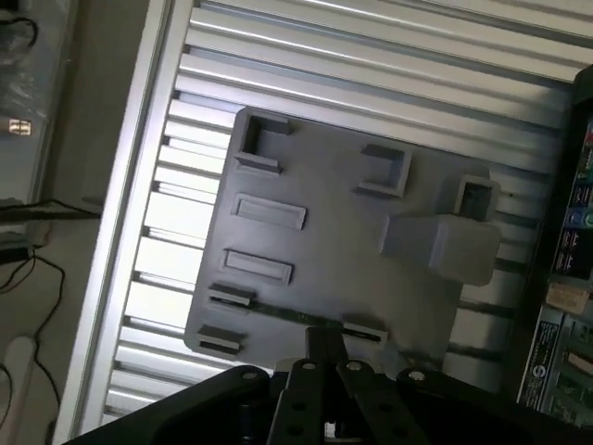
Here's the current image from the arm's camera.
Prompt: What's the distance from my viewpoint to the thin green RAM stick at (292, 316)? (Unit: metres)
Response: 0.297 metres

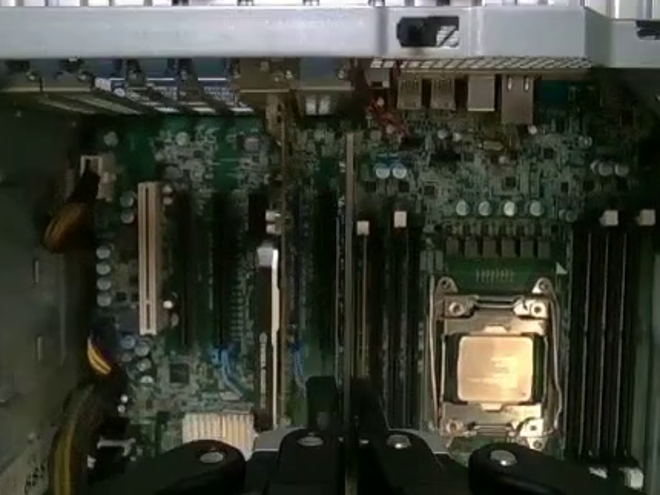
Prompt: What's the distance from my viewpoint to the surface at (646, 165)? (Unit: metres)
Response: 0.349 metres

